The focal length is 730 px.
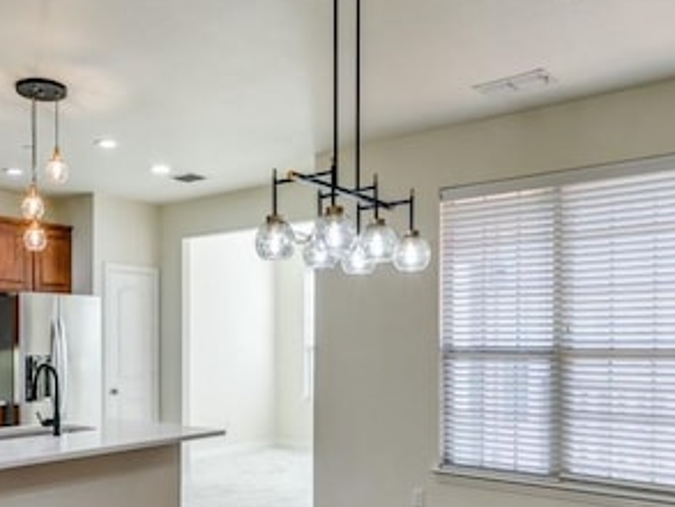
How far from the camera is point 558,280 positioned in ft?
14.7

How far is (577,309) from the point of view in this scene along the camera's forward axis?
440cm

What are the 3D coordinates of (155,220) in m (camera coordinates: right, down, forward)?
(-1.83, -0.32, 7.23)

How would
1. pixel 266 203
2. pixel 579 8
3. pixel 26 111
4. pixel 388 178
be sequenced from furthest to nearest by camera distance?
pixel 266 203
pixel 388 178
pixel 26 111
pixel 579 8

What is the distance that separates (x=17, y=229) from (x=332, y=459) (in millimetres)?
3381

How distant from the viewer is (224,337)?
8771 millimetres

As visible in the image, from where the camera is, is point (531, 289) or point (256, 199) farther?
point (256, 199)

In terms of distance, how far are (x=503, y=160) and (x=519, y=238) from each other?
0.48 m

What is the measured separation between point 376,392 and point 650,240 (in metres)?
1.85

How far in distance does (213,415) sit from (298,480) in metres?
1.75

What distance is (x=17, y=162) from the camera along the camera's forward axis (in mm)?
5457

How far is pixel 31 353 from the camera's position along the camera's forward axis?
5.66 m

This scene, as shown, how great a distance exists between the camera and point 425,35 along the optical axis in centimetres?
351

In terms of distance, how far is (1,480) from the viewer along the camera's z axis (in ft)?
9.93

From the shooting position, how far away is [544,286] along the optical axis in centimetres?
452

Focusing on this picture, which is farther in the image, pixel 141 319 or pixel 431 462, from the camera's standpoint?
pixel 141 319

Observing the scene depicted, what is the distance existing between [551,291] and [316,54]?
77.5 inches

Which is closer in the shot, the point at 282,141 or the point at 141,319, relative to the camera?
the point at 282,141

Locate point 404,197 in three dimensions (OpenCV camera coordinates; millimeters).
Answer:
(415, -349, 5072)

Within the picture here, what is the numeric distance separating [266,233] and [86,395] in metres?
4.02

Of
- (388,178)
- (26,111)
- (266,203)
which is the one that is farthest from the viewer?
(266,203)

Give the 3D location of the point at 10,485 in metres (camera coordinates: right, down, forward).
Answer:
(-1.49, 1.05, 3.07)

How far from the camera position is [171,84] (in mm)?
3966
